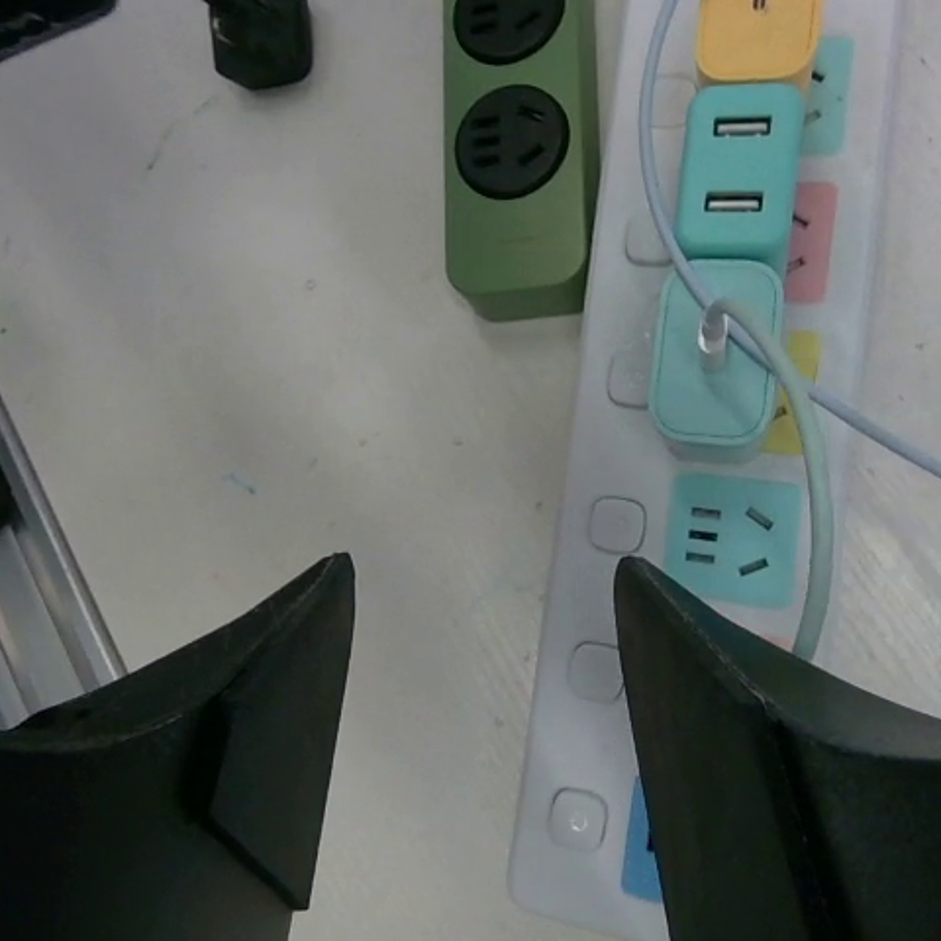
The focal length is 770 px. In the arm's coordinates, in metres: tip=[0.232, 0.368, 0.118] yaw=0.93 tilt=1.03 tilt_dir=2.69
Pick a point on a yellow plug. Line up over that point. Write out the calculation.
Yellow plug: pixel (751, 40)
Spot straight below the gripper: (565, 577)
Gap right in the image ≈ 0.056 m
Gap up in the image ≈ 0.123 m
Image right, in the arm's axes = (cos(yaw), sin(yaw)) = (cos(0.93), sin(0.93)) = (0.598, 0.802)
Image up, in the arm's axes = (-sin(yaw), cos(yaw)) = (-0.802, 0.598)
Move = gap right × image right + gap up × image up = 0.056 × (0.598, 0.802) + 0.123 × (-0.802, 0.598) = (-0.065, 0.118) m
Goal = tip + move = (0.232, 0.368) + (-0.065, 0.118) = (0.167, 0.486) m
Distance to move = √((-0.065)² + 0.118²) = 0.135 m
Lined up already (within 0.02 m)? 0.135 ≥ 0.02, so no
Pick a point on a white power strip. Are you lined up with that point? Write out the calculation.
White power strip: pixel (581, 867)
Spot straight below the gripper: (565, 577)
Gap right in the image ≈ 0.002 m
Gap up in the image ≈ -0.082 m
Image right, in the arm's axes = (cos(yaw), sin(yaw)) = (cos(0.93), sin(0.93)) = (0.598, 0.802)
Image up, in the arm's axes = (-sin(yaw), cos(yaw)) = (-0.802, 0.598)
Move = gap right × image right + gap up × image up = 0.002 × (0.598, 0.802) + (-0.082) × (-0.802, 0.598) = (0.067, -0.047) m
Goal = tip + move = (0.232, 0.368) + (0.067, -0.047) = (0.299, 0.321) m
Distance to move = √(0.067² + (-0.047)²) = 0.082 m
Lined up (within 0.02 m)? 0.082 ≥ 0.02, so no
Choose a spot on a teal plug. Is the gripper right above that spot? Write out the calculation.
Teal plug: pixel (742, 146)
Spot straight below the gripper: (565, 577)
Gap right in the image ≈ 0.052 m
Gap up in the image ≈ 0.096 m
Image right, in the arm's axes = (cos(yaw), sin(yaw)) = (cos(0.93), sin(0.93)) = (0.598, 0.802)
Image up, in the arm's axes = (-sin(yaw), cos(yaw)) = (-0.802, 0.598)
Move = gap right × image right + gap up × image up = 0.052 × (0.598, 0.802) + 0.096 × (-0.802, 0.598) = (-0.046, 0.099) m
Goal = tip + move = (0.232, 0.368) + (-0.046, 0.099) = (0.186, 0.467) m
Distance to move = √((-0.046)² + 0.099²) = 0.109 m
Lined up (within 0.02 m)? 0.109 ≥ 0.02, so no
